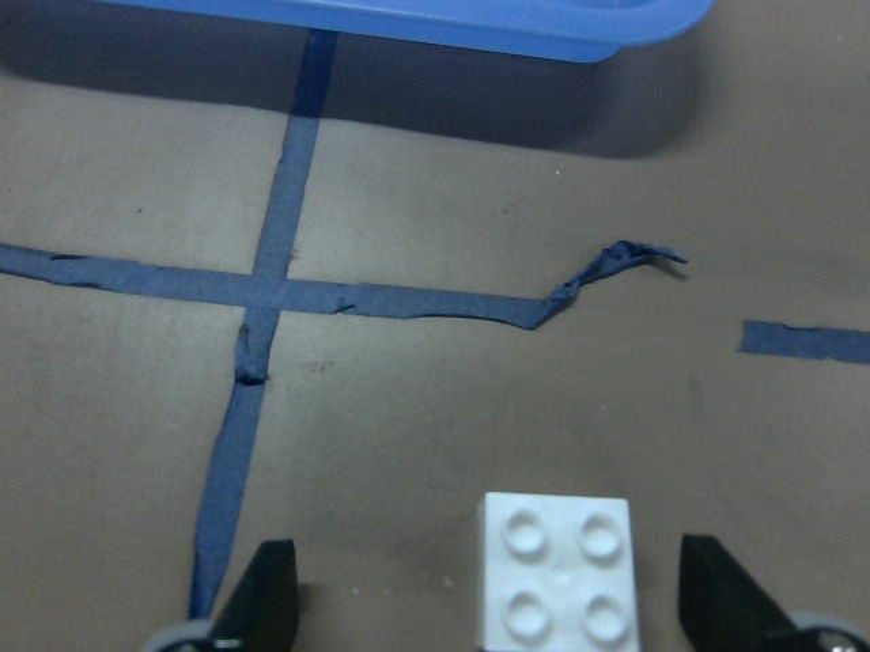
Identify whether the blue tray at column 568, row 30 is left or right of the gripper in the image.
right

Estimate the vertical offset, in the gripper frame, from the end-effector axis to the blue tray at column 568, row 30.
139 mm up

